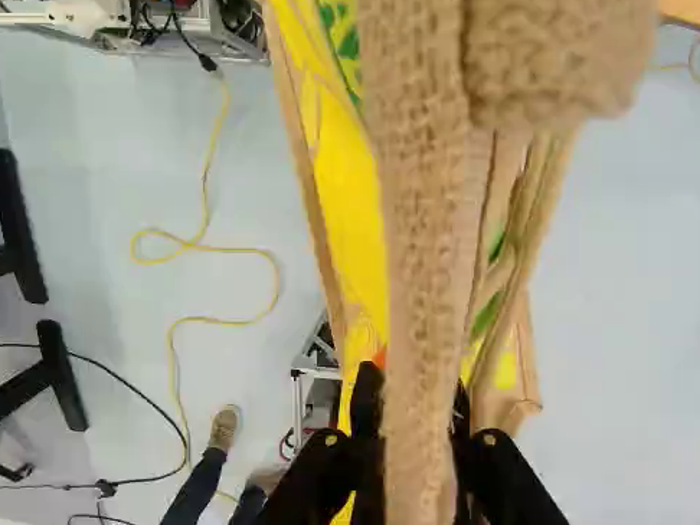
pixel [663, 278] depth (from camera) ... 3.7 feet
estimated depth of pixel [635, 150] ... 3.3 feet
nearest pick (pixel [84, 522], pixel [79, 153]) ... pixel [79, 153]
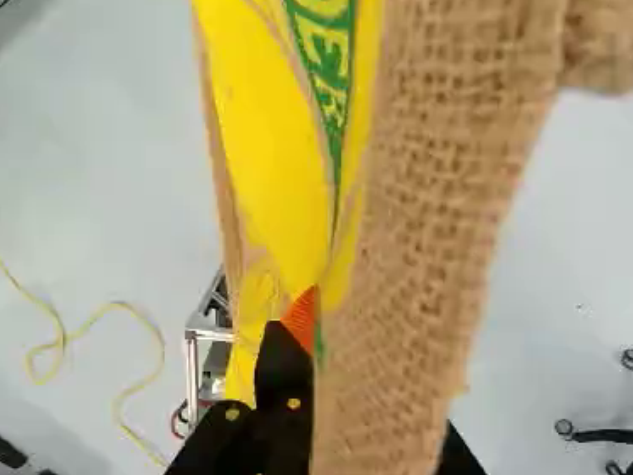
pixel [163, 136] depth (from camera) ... 3.9 feet
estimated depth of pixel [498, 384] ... 5.1 feet
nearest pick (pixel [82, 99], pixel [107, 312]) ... pixel [82, 99]
